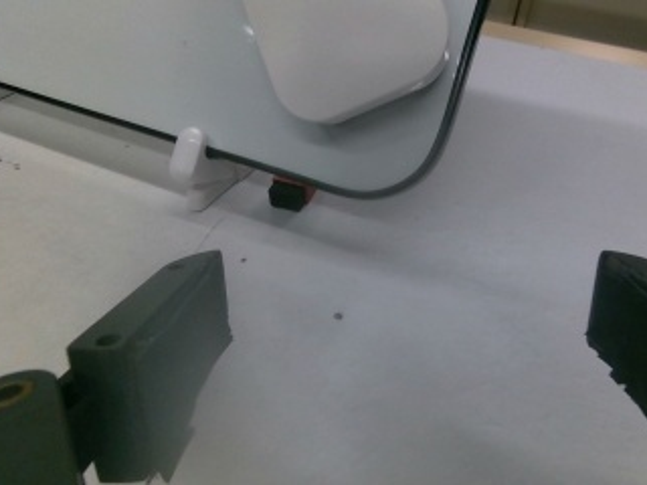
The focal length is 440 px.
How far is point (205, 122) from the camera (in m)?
0.18
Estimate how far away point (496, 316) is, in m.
0.16
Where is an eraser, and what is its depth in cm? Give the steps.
Location: (346, 51)
Opposite edges: (263, 61), (445, 61)
Size in pixels = 445 - 263 = 182 px
True size ≈ 6.9 cm
Depth = focal length × true size / size in pixels = 440 × 6.9 / 182 = 16.7 cm
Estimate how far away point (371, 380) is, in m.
0.14
